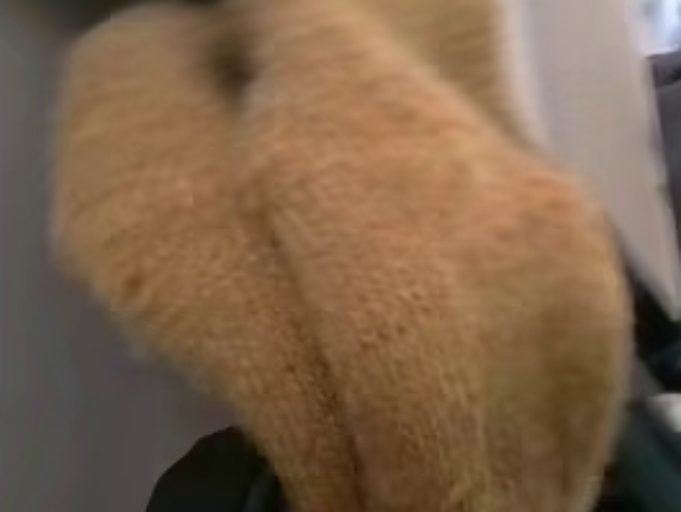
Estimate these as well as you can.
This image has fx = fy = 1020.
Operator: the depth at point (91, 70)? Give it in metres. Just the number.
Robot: 0.097
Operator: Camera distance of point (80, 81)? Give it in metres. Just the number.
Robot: 0.096
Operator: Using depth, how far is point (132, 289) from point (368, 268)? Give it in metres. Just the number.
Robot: 0.019
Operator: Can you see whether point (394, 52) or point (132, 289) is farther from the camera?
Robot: point (394, 52)
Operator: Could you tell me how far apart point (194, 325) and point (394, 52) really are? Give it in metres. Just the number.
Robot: 0.040
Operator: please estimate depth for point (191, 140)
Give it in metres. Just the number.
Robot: 0.092
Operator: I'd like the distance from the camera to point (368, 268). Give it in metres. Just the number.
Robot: 0.081
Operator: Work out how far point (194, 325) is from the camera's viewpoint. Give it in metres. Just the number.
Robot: 0.081
